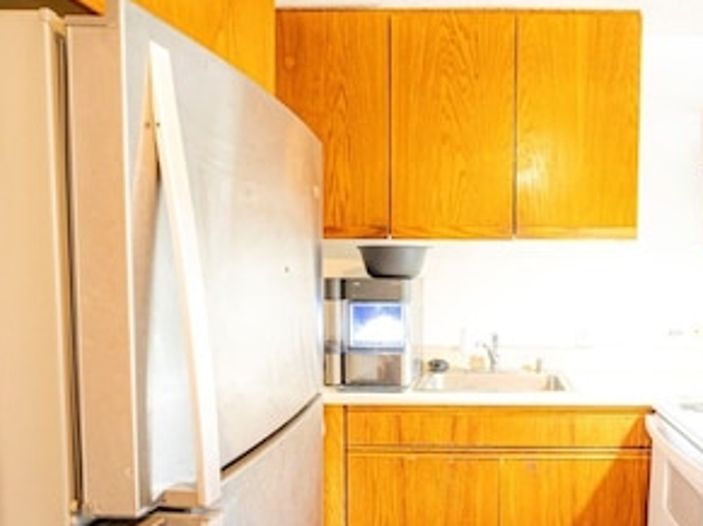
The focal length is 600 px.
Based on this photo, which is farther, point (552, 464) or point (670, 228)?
point (670, 228)

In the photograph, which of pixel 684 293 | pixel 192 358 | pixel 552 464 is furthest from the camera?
pixel 684 293

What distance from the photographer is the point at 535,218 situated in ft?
7.24

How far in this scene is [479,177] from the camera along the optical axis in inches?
88.7

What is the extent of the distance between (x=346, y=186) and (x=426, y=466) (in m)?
1.08

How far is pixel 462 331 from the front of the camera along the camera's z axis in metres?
2.50

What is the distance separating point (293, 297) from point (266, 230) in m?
0.16

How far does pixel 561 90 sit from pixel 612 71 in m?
0.20

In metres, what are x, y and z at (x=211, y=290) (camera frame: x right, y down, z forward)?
(-0.16, 0.04, 0.79)

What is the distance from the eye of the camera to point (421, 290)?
100 inches

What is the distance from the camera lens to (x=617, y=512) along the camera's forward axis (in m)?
1.83

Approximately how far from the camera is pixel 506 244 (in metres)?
2.48

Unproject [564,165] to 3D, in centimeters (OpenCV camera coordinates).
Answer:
(82, -37, 219)

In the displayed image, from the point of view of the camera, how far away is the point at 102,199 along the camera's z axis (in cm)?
69

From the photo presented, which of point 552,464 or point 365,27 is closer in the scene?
point 552,464

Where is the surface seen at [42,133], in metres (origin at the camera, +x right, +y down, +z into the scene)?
(-0.29, -0.12, 0.70)

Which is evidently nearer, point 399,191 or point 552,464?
point 552,464

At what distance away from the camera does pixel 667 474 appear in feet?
5.22

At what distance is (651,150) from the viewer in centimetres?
235

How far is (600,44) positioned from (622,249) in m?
0.80

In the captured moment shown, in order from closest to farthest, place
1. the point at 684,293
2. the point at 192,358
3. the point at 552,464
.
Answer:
the point at 192,358 → the point at 552,464 → the point at 684,293

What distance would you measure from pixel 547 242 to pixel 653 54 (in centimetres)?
90

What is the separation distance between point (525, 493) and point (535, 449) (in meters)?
0.16
